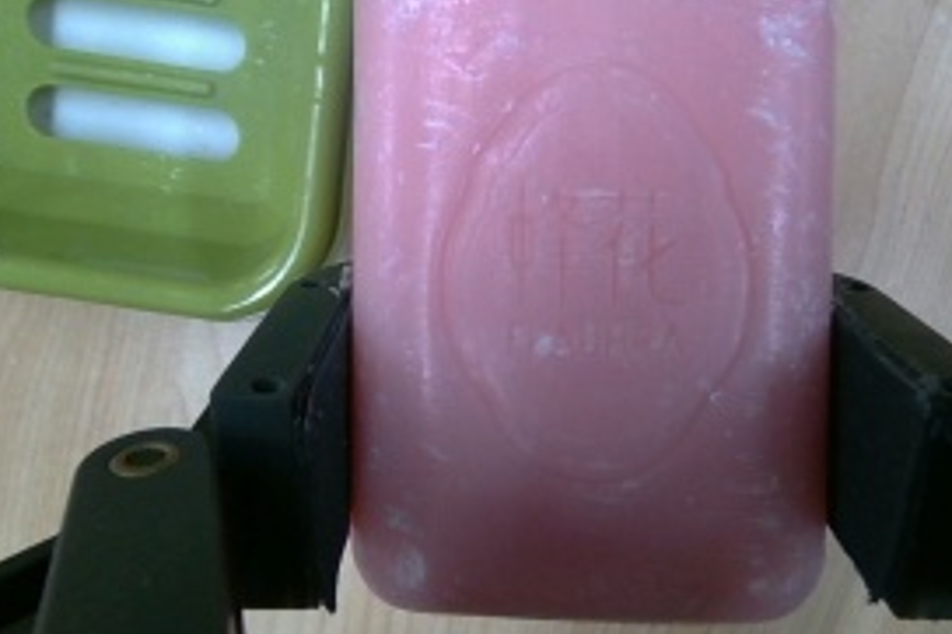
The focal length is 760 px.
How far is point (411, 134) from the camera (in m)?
0.070
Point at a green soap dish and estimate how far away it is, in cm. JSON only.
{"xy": [71, 47], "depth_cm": 14.5}
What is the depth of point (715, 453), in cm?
7.1
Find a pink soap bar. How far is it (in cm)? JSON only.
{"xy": [593, 134], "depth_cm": 6.8}
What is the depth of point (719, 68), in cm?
6.8
